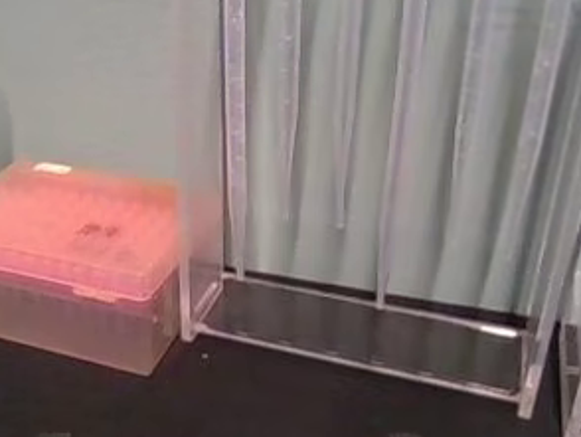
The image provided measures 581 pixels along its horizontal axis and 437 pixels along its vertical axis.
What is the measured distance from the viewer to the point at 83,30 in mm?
378

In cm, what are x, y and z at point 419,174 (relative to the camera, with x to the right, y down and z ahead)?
(5.8, -2.0, 36.6)

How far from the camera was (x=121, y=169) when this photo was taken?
41.1 cm

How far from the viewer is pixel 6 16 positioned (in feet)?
1.264

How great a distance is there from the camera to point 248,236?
40.3cm

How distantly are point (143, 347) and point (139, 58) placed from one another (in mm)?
143

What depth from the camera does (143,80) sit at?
384 mm

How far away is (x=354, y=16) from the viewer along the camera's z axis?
1.102 feet

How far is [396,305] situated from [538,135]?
10.8 cm

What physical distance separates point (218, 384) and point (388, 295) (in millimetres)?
107

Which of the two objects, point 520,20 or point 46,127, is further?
point 46,127

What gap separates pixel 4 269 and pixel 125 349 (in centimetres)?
6.4

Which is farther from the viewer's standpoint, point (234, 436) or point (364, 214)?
point (364, 214)

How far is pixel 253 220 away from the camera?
15.69 inches

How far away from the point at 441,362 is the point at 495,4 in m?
0.154

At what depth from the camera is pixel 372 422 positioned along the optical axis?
0.324 metres

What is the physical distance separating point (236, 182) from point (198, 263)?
47 mm

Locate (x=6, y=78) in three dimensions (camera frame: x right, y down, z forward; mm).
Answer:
(-152, -76, 403)

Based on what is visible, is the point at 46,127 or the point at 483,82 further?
the point at 46,127

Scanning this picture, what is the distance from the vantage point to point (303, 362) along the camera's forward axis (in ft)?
1.160

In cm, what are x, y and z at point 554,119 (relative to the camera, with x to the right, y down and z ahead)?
(10.9, -4.1, 34.0)
